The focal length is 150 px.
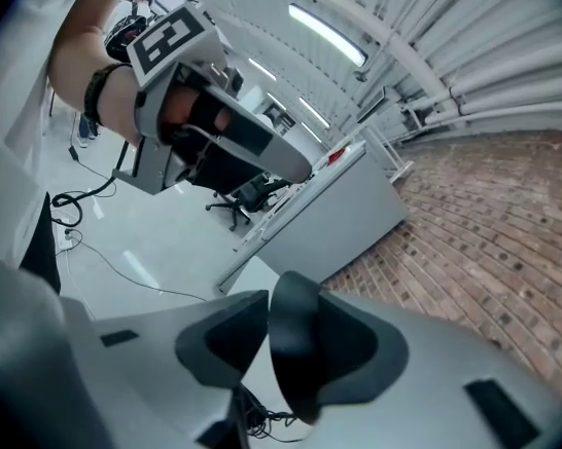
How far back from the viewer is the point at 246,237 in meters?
1.746

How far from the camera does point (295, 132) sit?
4262mm

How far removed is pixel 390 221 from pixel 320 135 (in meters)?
4.160

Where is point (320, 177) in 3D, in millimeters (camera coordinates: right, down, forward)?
(260, -313, 972)

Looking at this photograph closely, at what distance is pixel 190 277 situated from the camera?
3.762ft

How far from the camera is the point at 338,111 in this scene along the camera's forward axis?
3117mm

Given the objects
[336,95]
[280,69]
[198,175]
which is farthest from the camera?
[280,69]

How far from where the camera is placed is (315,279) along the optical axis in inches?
42.63

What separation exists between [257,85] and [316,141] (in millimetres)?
2773

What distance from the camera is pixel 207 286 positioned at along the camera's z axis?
119.6 cm

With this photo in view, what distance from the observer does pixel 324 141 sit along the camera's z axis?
4066mm

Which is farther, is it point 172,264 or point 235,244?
point 235,244

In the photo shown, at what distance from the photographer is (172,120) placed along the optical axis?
3.40 inches

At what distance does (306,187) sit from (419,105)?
1.486m

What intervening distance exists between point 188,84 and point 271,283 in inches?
27.16

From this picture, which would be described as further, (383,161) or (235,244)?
(235,244)

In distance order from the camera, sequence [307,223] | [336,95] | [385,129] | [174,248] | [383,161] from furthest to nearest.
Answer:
[336,95] → [385,129] → [383,161] → [174,248] → [307,223]

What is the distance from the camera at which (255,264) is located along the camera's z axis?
2.244ft

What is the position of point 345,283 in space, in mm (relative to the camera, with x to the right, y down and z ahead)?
(428, 402, 968)

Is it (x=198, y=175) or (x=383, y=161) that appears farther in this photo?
(x=383, y=161)

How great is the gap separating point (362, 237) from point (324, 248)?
0.252 m

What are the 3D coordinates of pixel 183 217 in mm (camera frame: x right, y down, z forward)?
(-1028, -64, 1513)

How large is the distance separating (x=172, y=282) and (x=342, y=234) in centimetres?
124.4
